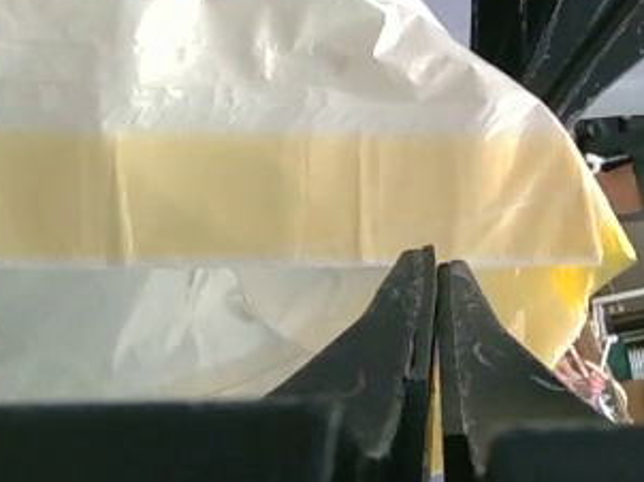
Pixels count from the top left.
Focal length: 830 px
Operator: What's the as-the-crow-flies distance from the surface at [90, 13] to the surface at [103, 122]?
Robot: 2.1 centimeters
Operator: Estimate depth: the surface at [90, 13].
Robot: 16.4 centimeters
Operator: Tell me the distance between the surface at [532, 205] and the surface at [404, 13].
Robot: 4.9 centimeters
Operator: From this vantage point, how far off is the surface at [532, 205]?
Robot: 16.8 centimeters
Operator: For this image, determine the depth of the surface at [419, 30].
Robot: 17.4 centimeters
Operator: Checking: how far is the surface at [103, 122] from my camera right now?
Robot: 16.5 centimeters
Operator: How far off is the surface at [419, 30] from the surface at [523, 271]?
Robot: 5.6 centimeters
Operator: Give me the depth of the surface at [88, 218].
Robot: 16.7 centimeters
